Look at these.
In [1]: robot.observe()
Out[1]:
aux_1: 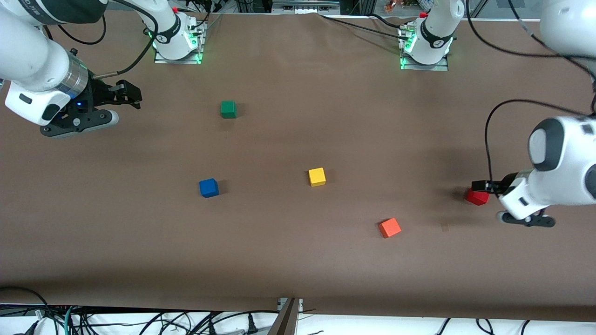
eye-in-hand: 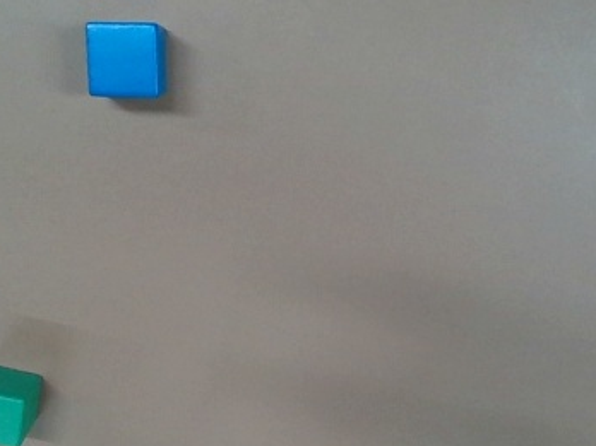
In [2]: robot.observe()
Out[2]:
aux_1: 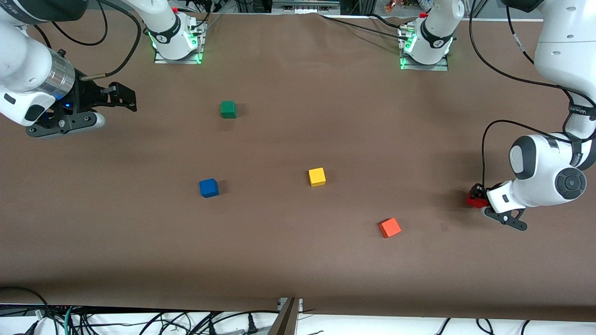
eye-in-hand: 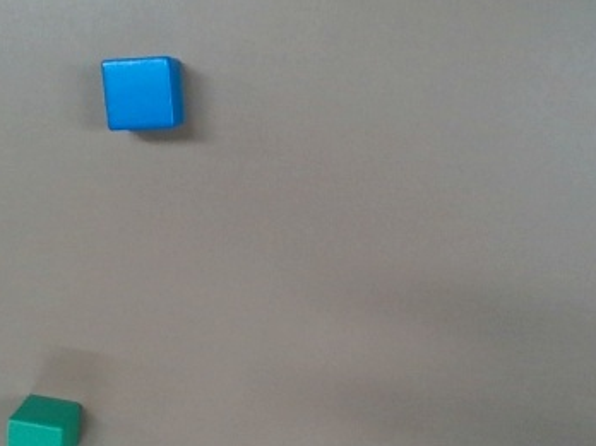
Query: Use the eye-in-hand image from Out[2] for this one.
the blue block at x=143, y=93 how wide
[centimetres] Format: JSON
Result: {"value_cm": 6}
